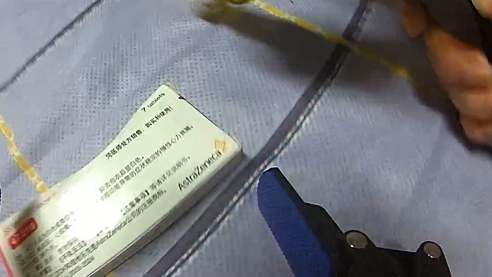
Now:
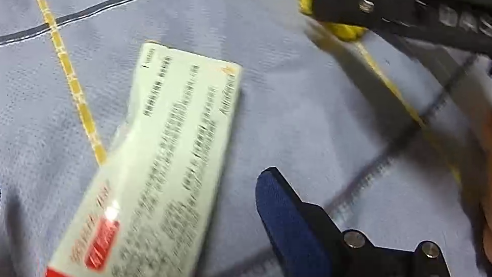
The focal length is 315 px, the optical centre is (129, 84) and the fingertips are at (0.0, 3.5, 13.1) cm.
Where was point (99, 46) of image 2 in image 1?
[27, 105]
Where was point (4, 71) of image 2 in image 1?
out of view
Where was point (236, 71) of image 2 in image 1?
[145, 77]
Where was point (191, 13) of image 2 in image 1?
[95, 42]
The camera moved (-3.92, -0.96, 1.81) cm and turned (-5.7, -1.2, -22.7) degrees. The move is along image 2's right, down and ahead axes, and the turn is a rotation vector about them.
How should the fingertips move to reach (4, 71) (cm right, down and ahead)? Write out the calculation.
Match in image 1: out of view, so can't triangulate
Estimated depth ≈ 16.5 cm
Right of the camera ≈ -6.9 cm
Down from the camera ≈ -0.7 cm
From the fingertips = (right, down, depth) - fingertips = (-6.9, -0.7, 16.5) - (0.0, 3.5, 13.1) = (-6.9, -4.2, 3.4) cm
Is that point where the fingertips would close? no
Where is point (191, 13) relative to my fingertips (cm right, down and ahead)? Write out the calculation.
Match in image 1: (95, 42)
Lens distortion: small
With the camera's turn undone = (95, 42) rotated by (5.7, 1.2, 22.7) degrees = (126, 2)
Parallax in x = 126 - 191 = -65 px
Pixels from centre = 126 - 129 = -3 px
Depth = (focal length × move right - pixels from centre × move ahead) / parallax = (315 × (-3.92) - (-3) × 1.81) / (-65) = (-1234.8 - (-5.43)) / (-65) = -1229.37 / (-65) = 18.9 cm
Right of the camera ≈ 3.8 cm
Down from the camera ≈ -4.4 cm
From the fingertips = (right, down, depth) - fingertips = (3.8, -4.4, 18.9) - (0.0, 3.5, 13.1) = (3.8, -7.9, 5.8) cm
Is that point where the fingertips would close? no
